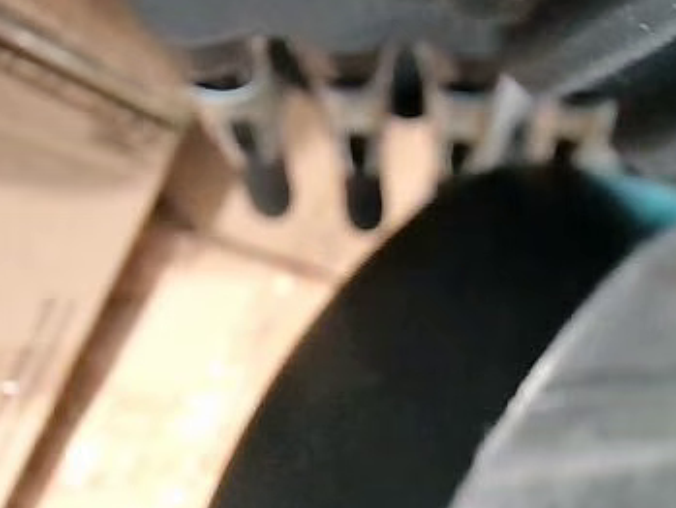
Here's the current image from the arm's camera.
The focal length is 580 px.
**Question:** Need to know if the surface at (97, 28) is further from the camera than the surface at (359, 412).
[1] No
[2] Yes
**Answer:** [2] Yes

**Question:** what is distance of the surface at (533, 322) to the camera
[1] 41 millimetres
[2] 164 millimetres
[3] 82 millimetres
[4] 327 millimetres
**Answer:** [3] 82 millimetres

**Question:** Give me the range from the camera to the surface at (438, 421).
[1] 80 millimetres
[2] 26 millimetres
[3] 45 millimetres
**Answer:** [1] 80 millimetres

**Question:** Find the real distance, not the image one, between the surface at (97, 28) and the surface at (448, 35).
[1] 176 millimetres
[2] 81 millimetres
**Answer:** [1] 176 millimetres

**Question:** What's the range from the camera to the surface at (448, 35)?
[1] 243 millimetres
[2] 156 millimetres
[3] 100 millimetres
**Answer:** [3] 100 millimetres

